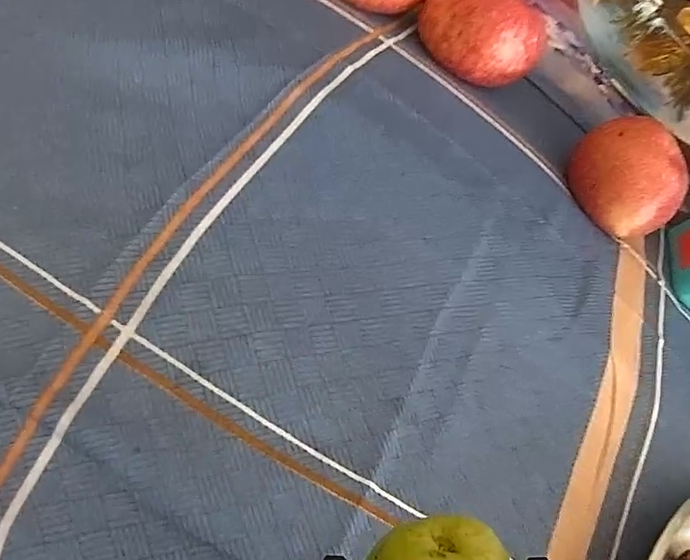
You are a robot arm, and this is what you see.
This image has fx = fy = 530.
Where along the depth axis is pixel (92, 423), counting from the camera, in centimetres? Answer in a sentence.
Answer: From where the picture was taken, pixel (92, 423) is about 14.9 centimetres away.
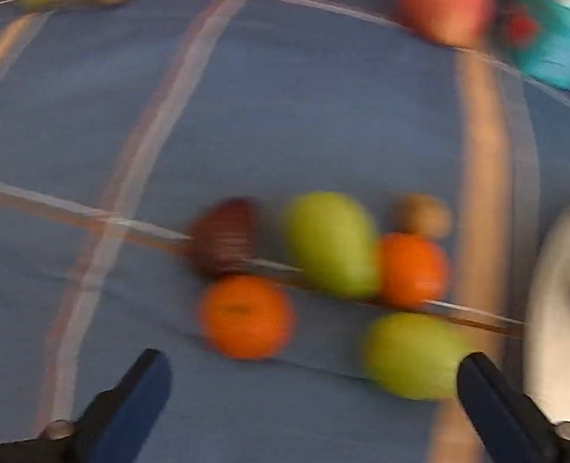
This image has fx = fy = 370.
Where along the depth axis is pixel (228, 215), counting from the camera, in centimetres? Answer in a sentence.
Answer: From where the picture was taken, pixel (228, 215) is about 16.4 centimetres away.
